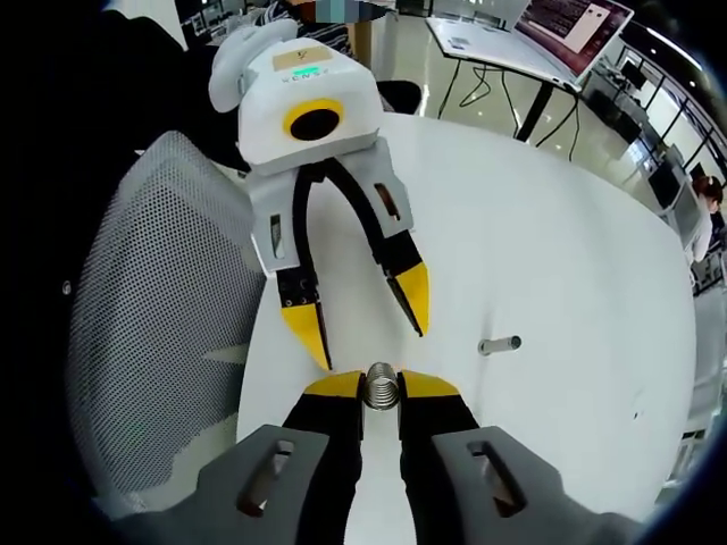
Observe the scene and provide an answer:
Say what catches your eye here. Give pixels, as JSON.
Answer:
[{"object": "laptop", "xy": [568, 21]}]

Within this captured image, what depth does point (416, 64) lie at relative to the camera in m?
1.794

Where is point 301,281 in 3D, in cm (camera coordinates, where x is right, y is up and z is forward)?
(-4.1, -0.7, 13.5)

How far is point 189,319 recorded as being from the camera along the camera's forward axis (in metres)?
0.177

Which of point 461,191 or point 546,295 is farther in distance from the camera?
point 461,191

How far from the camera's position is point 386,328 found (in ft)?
0.728

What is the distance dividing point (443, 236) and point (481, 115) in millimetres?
1901

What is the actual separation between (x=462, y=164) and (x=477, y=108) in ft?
6.135

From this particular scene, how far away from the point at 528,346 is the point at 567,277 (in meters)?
0.117

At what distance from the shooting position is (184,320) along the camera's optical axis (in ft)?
0.564

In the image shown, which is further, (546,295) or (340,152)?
(546,295)

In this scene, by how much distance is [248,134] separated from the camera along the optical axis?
0.275 feet

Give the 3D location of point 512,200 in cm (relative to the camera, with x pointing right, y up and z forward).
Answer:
(19.4, 9.4, 28.3)

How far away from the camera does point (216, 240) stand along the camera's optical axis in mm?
201

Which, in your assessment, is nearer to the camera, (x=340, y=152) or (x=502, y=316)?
(x=340, y=152)

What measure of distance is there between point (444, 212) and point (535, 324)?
16.9 centimetres

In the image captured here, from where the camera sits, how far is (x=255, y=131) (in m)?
0.082

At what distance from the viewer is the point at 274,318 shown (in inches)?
8.91
